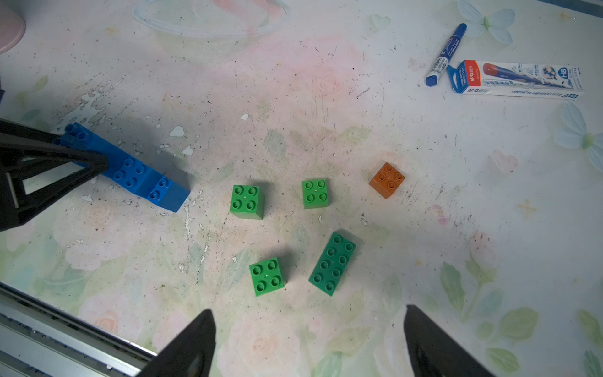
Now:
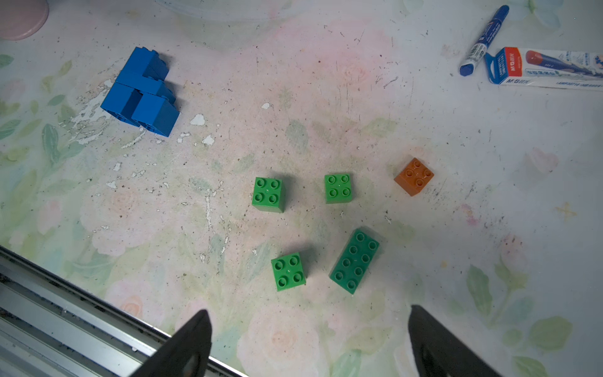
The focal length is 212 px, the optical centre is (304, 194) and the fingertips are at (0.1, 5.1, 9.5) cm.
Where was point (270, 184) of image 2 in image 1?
[247, 191]
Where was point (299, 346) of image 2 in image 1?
[280, 352]
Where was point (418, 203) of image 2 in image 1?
[392, 205]
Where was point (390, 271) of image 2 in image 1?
[368, 272]
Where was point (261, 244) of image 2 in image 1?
[241, 251]
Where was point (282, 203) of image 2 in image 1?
[261, 210]
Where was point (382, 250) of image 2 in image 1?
[359, 252]
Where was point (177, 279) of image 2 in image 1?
[155, 290]
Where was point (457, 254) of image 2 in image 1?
[430, 253]
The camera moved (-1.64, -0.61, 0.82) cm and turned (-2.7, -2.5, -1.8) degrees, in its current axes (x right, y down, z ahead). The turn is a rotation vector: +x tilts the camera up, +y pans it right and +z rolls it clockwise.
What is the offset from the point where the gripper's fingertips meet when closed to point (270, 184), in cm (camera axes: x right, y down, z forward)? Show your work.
In image 1: (247, 191)
Lens distortion: small
Without the rotation = (247, 191) rotated by (2.7, 2.5, 1.8) degrees = (257, 179)
Parallax in x = 257 − 270 = -13 px
Pixels from centre = 257 − 304 = -47 px
Depth = (focal length × move right − pixels from centre × move ahead) ÷ parallax = (212 × (-1.64) − (-47) × 0.82) ÷ (-13) = (-347.68 − (-38.54)) ÷ (-13) = -309.14 ÷ (-13) = 23.8 cm
Right of the camera = (x − centre x) × depth ÷ focal length = (270 − 304) × 23.8 ÷ 212 = -3.8 cm
Down from the camera = (y − centre y) × depth ÷ focal length = (184 − 194) × 23.8 ÷ 212 = -1.1 cm
Offset = (right, down, depth) − fingertips = (-3.8, -1.1, 23.8) − (0.1, 5.1, 9.5) = (-3.9, -6.2, 14.3) cm
Would the fingertips close on that exact spot? no
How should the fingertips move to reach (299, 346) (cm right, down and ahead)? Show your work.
In image 1: (280, 352)
Lens distortion: small
Without the rotation = (280, 352) rotated by (2.7, 2.5, 1.8) degrees = (285, 336)
Parallax in x = 285 − 299 = -14 px
Pixels from centre = 285 − 304 = -19 px
Depth = (focal length × move right − pixels from centre × move ahead) ÷ parallax = (212 × (-1.64) − (-19) × 0.82) ÷ (-14) = (-347.68 − (-15.58)) ÷ (-14) = -332.1 ÷ (-14) = 23.7 cm
Right of the camera ≈ -0.6 cm
Down from the camera ≈ 15.9 cm
Offset = (right, down, depth) − fingertips = (-0.6, 15.9, 23.7) − (0.1, 5.1, 9.5) = (-0.7, 10.8, 14.2) cm
Would the fingertips close on that exact spot? no
